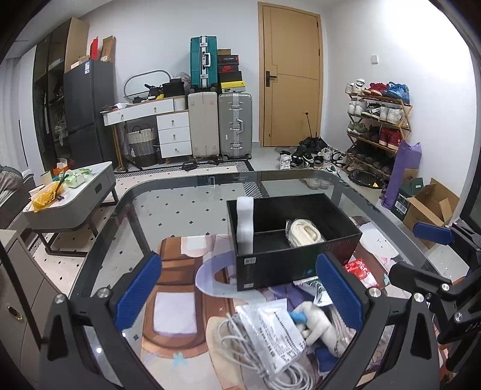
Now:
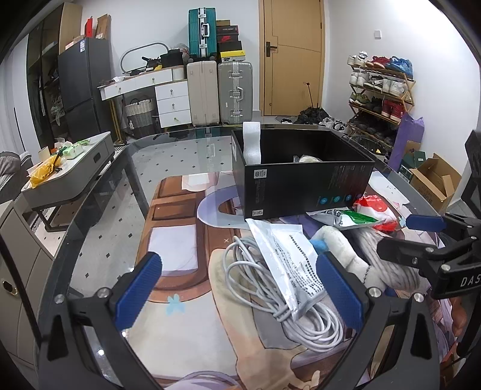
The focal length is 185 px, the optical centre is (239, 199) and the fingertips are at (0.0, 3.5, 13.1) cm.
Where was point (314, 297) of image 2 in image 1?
[289, 362]
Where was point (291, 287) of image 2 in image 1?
[270, 357]
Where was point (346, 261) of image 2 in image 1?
[321, 329]
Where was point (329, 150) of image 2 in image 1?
[322, 212]
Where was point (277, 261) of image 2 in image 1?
[260, 339]
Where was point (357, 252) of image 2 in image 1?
[331, 322]
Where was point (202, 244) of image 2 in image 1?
[200, 311]
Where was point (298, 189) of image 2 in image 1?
[285, 267]
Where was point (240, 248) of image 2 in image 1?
[231, 324]
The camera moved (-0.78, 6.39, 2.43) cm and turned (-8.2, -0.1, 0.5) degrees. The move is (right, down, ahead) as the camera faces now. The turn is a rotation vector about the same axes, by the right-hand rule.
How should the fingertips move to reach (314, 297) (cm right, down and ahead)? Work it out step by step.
Match in image 1: (289, 362)
Lens distortion: too large to triangulate
Depth ≈ 11.2 cm
Right of the camera ≈ 5.4 cm
Down from the camera ≈ 7.1 cm
Offset = (right, down, depth) − fingertips = (5.4, 7.1, 11.2) − (0.0, 3.5, 13.1) = (5.4, 3.6, -1.9) cm
Would the fingertips close on that exact spot? no
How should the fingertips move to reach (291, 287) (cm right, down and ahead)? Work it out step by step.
Match in image 1: (270, 357)
Lens distortion: too large to triangulate
Depth ≈ 11.6 cm
Right of the camera ≈ 3.7 cm
Down from the camera ≈ 6.2 cm
Offset = (right, down, depth) − fingertips = (3.7, 6.2, 11.6) − (0.0, 3.5, 13.1) = (3.7, 2.7, -1.5) cm
Would the fingertips close on that exact spot? no
